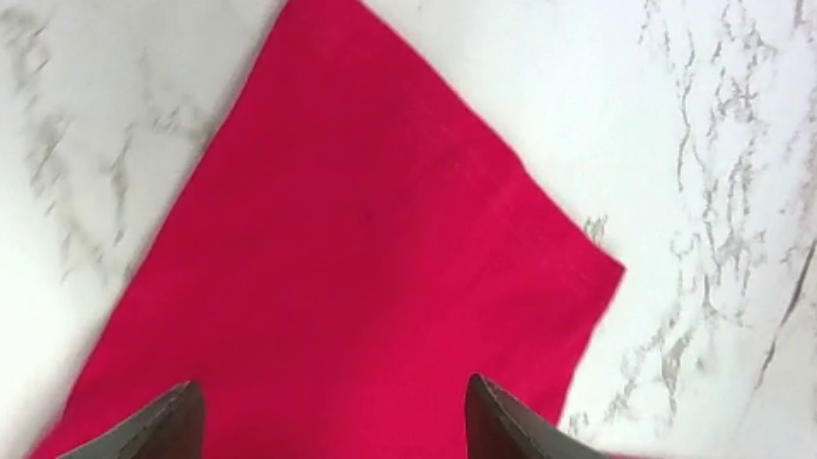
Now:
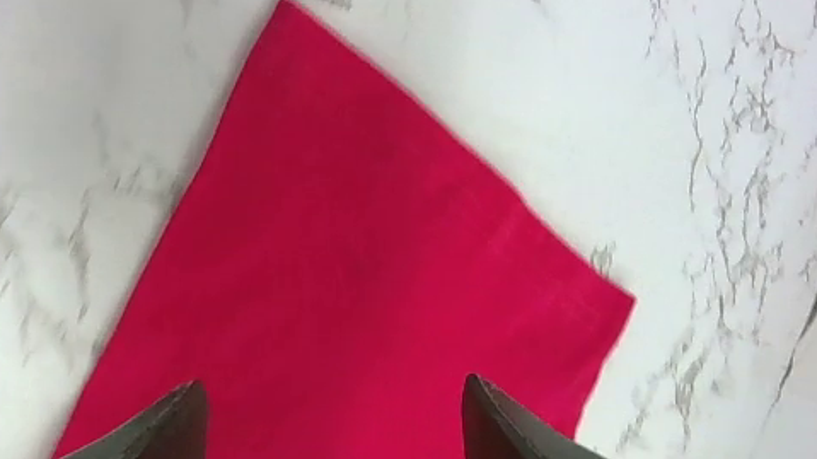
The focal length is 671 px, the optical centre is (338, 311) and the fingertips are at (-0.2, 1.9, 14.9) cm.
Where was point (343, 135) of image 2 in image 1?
[361, 93]
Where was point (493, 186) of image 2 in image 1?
[496, 149]
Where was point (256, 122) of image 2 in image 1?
[284, 74]
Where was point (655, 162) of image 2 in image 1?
[646, 142]
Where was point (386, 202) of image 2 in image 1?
[398, 157]
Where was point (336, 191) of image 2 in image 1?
[353, 145]
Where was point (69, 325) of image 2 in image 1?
[106, 247]
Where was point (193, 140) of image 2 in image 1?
[227, 87]
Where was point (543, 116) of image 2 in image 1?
[543, 90]
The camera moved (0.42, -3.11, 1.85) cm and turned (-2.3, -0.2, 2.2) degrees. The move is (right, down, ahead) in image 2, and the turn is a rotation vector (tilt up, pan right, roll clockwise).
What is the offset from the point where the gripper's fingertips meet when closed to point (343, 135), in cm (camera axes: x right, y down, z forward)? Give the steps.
Match in image 1: (361, 93)
Lens distortion: small
Without the rotation = (361, 93) rotated by (2.3, 0.2, -2.2) degrees = (355, 62)
Disparity in y = 62 - 135 = -73 px
Pixels from centre = 62 - 311 = -249 px
Depth = (focal length × move down - pixels from centre × move ahead) / disparity = (671 × (-3.11) - (-249) × 1.85) / (-73) = (-2086.81 - (-460.65)) / (-73) = -1626.16 / (-73) = 22.3 cm
Right of the camera = (x - centre x) × depth / focal length = (343 - 338) × 22.3 / 671 = 0.2 cm
Down from the camera = (y - centre y) × depth / focal length = (135 - 311) × 22.3 / 671 = -5.8 cm
From the fingertips = (right, down, depth) - fingertips = (0.2, -5.8, 22.3) - (-0.2, 1.9, 14.9) = (0.4, -7.7, 7.4) cm
Would the fingertips close on that exact spot? no
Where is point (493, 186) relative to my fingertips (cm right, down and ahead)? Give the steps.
Match in image 1: (496, 149)
Lens distortion: small
Without the rotation = (496, 149) rotated by (2.3, 0.2, -2.2) degrees = (493, 114)
Disparity in y = 114 - 186 = -72 px
Pixels from centre = 114 - 311 = -197 px
Depth = (focal length × move down - pixels from centre × move ahead) / disparity = (671 × (-3.11) - (-197) × 1.85) / (-72) = (-2086.81 - (-364.45)) / (-72) = -1722.36 / (-72) = 23.9 cm
Right of the camera = (x - centre x) × depth / focal length = (493 - 338) × 23.9 / 671 = 5.5 cm
Down from the camera = (y - centre y) × depth / focal length = (186 - 311) × 23.9 / 671 = -4.5 cm
From the fingertips = (right, down, depth) - fingertips = (5.5, -4.5, 23.9) - (-0.2, 1.9, 14.9) = (5.7, -6.4, 9.0) cm
Would the fingertips close on that exact spot? no
